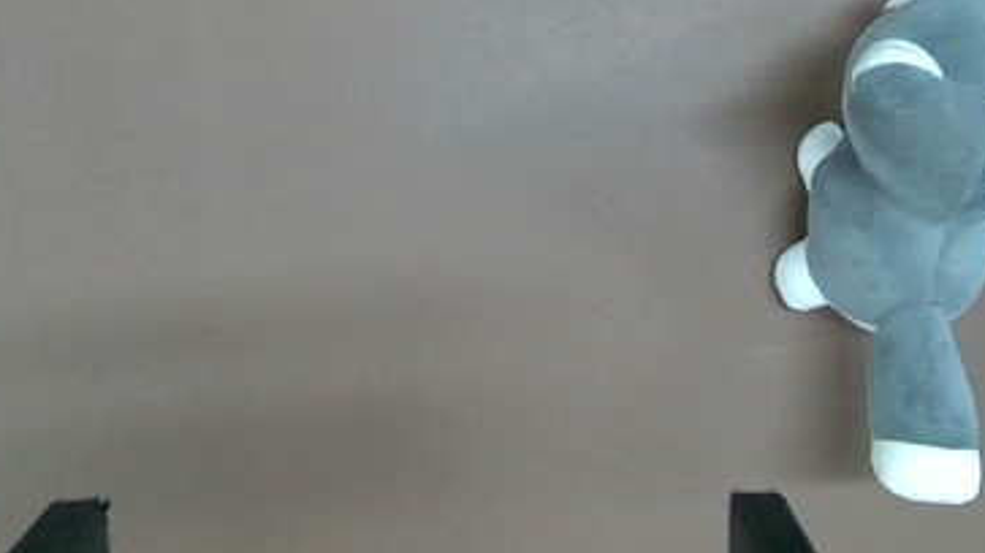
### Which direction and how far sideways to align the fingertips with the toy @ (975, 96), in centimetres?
right 23.9 cm

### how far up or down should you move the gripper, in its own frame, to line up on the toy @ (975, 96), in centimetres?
up 3.7 cm

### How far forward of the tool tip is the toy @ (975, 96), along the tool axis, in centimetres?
32.5 cm

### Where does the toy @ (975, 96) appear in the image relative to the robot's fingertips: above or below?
above

